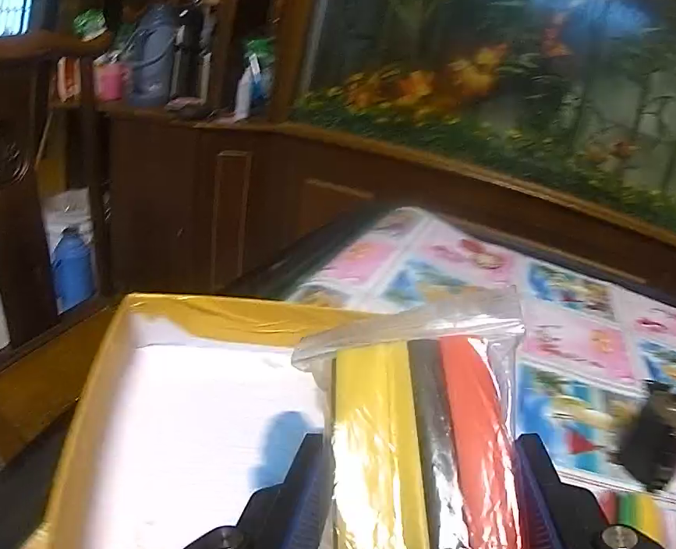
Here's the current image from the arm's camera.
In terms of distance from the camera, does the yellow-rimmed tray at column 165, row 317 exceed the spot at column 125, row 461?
Yes
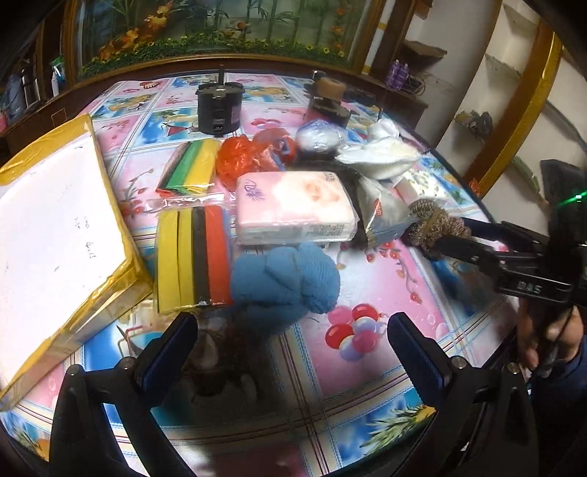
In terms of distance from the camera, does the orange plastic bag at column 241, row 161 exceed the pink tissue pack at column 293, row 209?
Yes
